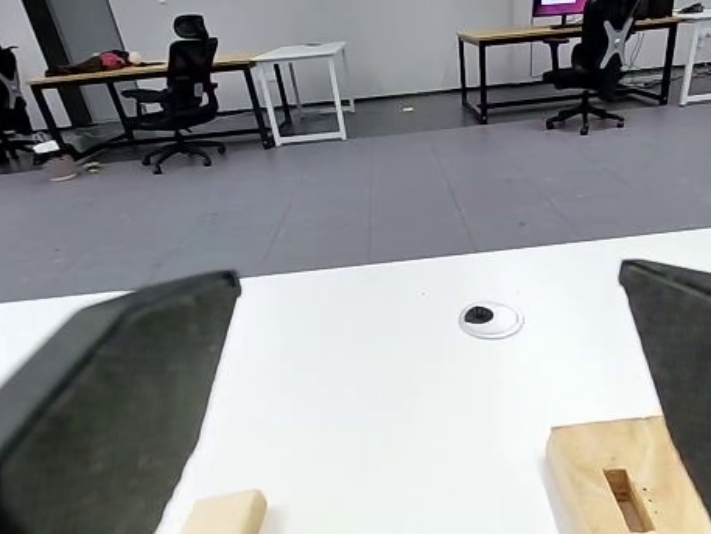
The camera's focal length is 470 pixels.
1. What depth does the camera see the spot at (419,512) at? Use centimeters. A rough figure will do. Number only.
28
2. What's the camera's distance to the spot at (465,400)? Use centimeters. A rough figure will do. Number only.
36
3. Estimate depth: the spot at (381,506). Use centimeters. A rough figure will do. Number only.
29
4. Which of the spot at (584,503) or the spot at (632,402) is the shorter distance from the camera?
spot at (584,503)
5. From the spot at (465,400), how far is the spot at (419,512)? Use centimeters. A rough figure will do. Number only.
10
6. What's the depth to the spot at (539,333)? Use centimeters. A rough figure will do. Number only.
41
